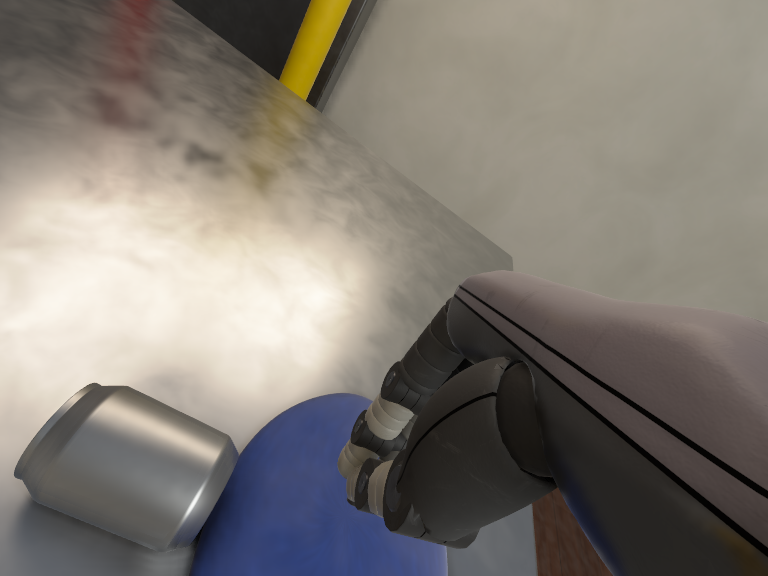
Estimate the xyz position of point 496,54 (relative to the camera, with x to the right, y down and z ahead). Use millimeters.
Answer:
(428, -888, 1448)

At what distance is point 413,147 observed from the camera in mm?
1702

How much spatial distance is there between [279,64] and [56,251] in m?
1.499

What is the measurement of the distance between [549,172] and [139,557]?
1759mm

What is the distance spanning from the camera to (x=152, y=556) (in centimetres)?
23.7

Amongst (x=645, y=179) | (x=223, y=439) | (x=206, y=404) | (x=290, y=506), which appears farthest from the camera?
(x=645, y=179)

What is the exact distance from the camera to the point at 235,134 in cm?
61.1

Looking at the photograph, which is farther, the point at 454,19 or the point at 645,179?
the point at 645,179

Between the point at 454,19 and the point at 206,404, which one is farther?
the point at 454,19

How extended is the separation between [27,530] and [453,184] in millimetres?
1729

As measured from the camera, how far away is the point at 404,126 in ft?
5.460

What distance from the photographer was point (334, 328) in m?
0.451

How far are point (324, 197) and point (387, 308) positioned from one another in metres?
0.232

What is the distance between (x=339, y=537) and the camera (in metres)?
0.278

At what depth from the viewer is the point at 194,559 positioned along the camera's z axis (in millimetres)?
235

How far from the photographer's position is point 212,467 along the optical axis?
8.78 inches

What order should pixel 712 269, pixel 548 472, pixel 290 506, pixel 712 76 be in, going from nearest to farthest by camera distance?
pixel 548 472
pixel 290 506
pixel 712 76
pixel 712 269

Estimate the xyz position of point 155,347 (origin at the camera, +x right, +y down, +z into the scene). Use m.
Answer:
(-0.193, 0.050, 0.321)

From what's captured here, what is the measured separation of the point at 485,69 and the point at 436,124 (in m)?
0.271

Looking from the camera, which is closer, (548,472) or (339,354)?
(548,472)

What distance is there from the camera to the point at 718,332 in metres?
0.051

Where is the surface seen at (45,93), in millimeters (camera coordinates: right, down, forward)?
(-393, -226, 442)

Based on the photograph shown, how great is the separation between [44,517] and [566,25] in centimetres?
177.2
